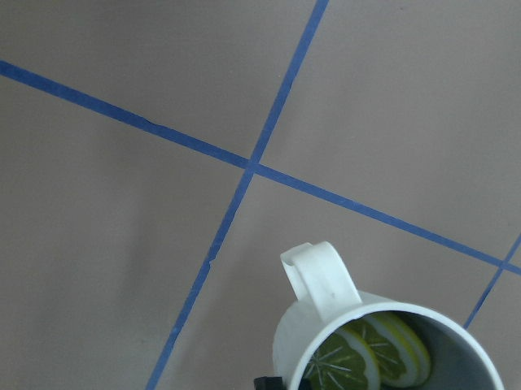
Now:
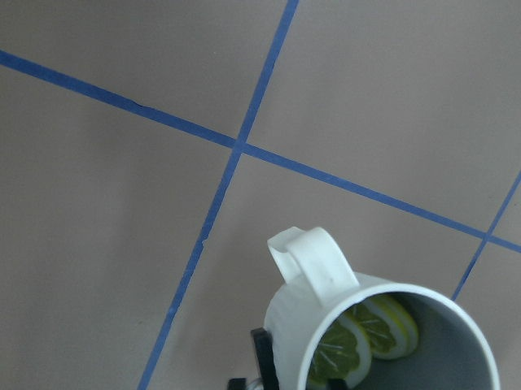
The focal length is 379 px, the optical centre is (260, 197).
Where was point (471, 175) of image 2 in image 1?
[490, 201]
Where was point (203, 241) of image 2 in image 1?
[211, 262]
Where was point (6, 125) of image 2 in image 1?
[15, 140]
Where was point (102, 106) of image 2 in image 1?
[113, 123]
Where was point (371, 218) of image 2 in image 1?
[384, 243]
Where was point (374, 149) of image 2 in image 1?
[390, 173]
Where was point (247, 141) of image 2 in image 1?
[260, 162]
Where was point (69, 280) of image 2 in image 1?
[73, 297]
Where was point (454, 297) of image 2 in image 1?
[466, 325]
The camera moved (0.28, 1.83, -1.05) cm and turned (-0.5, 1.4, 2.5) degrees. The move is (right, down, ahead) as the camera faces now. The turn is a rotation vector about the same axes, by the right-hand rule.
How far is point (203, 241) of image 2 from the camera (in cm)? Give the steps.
Match in image 1: (211, 262)
Lens distortion: small
With the camera's turn undone = (211, 262) rotated by (0.5, -1.4, -2.5) degrees = (204, 261)
Shift in y = 261 − 241 = 20 px
Pixels from centre = 261 − 197 = 64 px
Depth = (focal length × move down − pixels from centre × move ahead) ÷ shift = (379 × 1.83 − 64 × (-1.05)) ÷ 20 = (693.57 − (-67.2)) ÷ 20 = 760.77 ÷ 20 = 38.0 cm
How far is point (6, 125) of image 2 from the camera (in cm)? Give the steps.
Match in image 1: (15, 140)
Lens distortion: small
With the camera's turn undone = (15, 140) rotated by (0.5, -1.4, -2.5) degrees = (-1, 147)
Shift in y = 147 − 125 = 22 px
Pixels from centre = 147 − 197 = -50 px
Depth = (focal length × move down − pixels from centre × move ahead) ÷ shift = (379 × 1.83 − (-50) × (-1.05)) ÷ 22 = (693.57 − 52.5) ÷ 22 = 641.07 ÷ 22 = 29.1 cm
